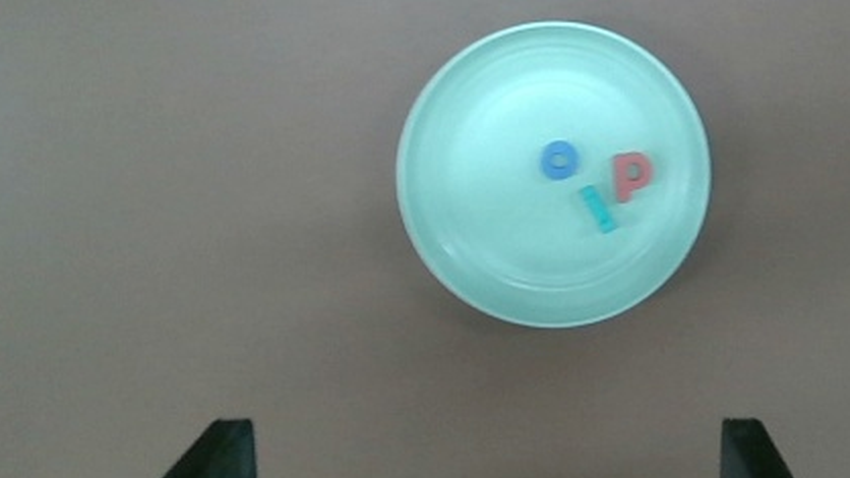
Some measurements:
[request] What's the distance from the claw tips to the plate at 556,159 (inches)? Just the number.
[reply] 14.1
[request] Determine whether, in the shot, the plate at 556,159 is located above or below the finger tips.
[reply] above
